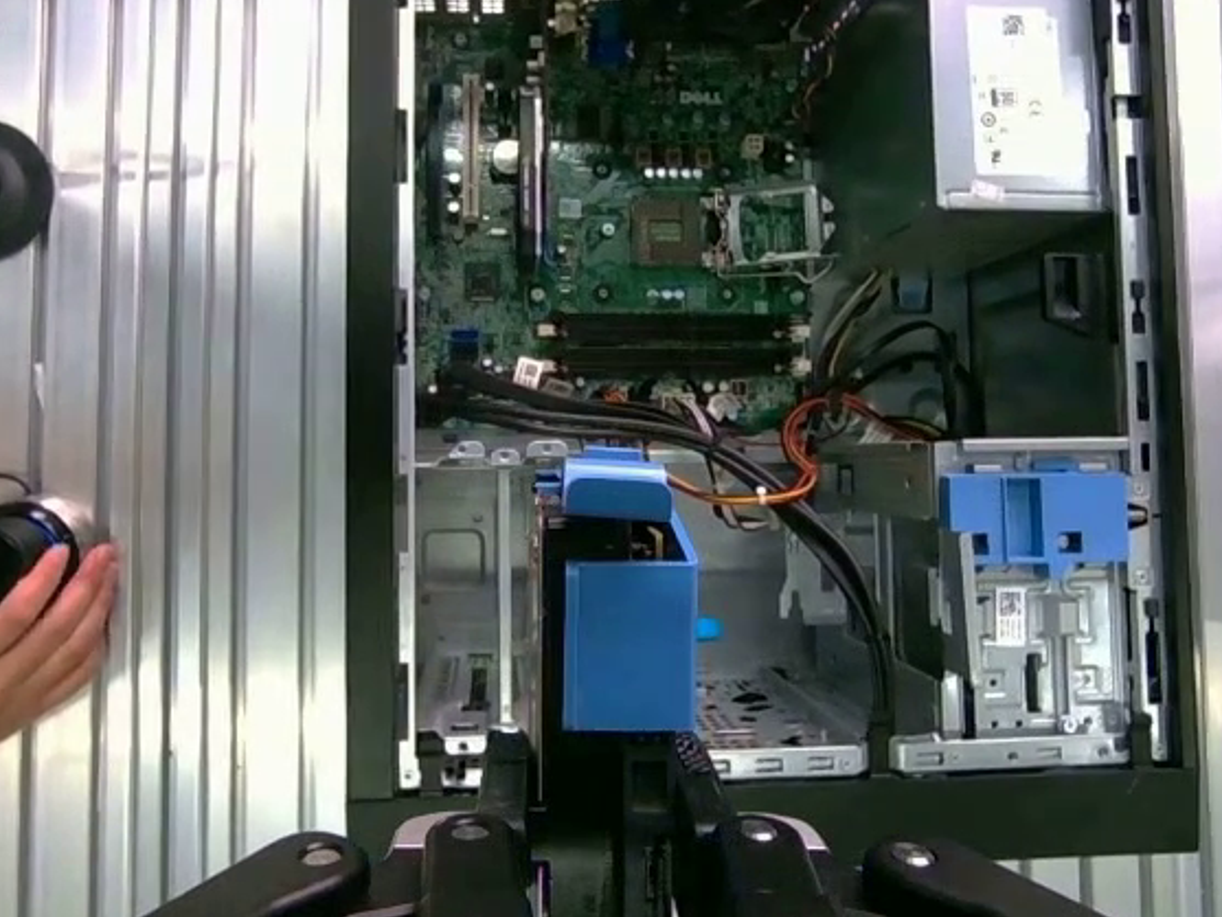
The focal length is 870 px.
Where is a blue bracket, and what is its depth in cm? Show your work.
Pixel: (1051, 518)
Endpoints: (1034, 470), (1034, 567)
Size in the image = 567 − 470 = 97 px
Actual size ≈ 4.1 cm
Distance from the camera = focal length × actual size / size in the image = 870 × 4.1 / 97 = 36.8 cm
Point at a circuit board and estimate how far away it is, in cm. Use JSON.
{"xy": [663, 286], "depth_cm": 52.0}
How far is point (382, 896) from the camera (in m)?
0.103
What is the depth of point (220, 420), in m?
0.518
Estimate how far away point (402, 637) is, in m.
0.351
